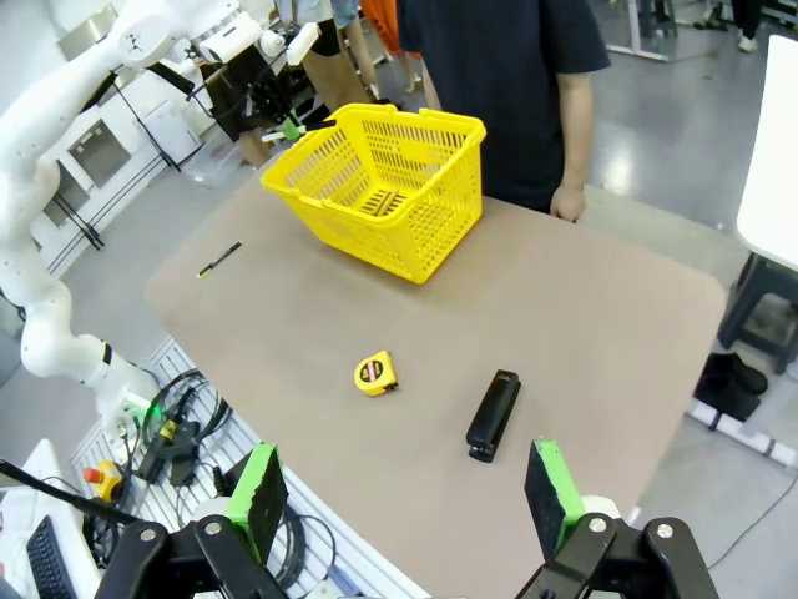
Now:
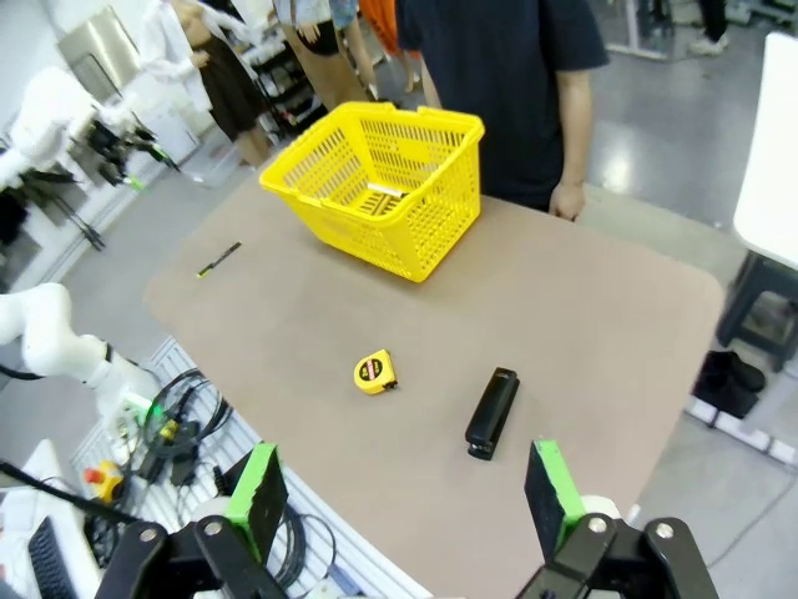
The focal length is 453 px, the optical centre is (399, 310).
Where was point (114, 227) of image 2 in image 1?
[113, 226]
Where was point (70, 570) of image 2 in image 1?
[69, 570]
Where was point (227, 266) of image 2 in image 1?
[227, 266]
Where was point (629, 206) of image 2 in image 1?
[629, 207]
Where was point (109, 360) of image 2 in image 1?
[107, 360]
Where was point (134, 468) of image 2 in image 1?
[133, 468]
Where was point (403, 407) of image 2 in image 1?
[404, 409]
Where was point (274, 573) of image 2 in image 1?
[274, 573]
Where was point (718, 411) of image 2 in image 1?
[720, 413]
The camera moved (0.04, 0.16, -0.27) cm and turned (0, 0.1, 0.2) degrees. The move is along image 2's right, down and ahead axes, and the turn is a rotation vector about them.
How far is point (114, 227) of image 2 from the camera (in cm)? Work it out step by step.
In image 1: (113, 226)
Lens distortion: too large to triangulate
Depth: about 353.2 cm
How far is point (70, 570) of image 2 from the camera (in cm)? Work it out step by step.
In image 1: (69, 570)
Lens distortion: too large to triangulate
Depth: about 71.7 cm
